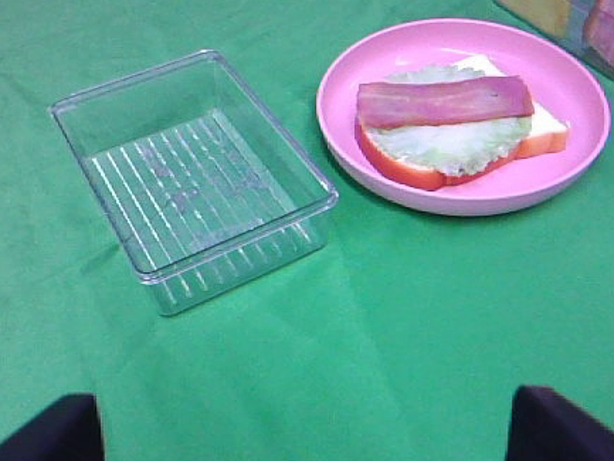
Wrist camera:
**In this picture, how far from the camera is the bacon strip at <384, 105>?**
The bacon strip at <384, 105> sits about 51.4 cm away.

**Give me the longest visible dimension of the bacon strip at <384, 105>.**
Probably 12.7 cm.

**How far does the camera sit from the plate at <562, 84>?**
Depth: 54.6 cm.

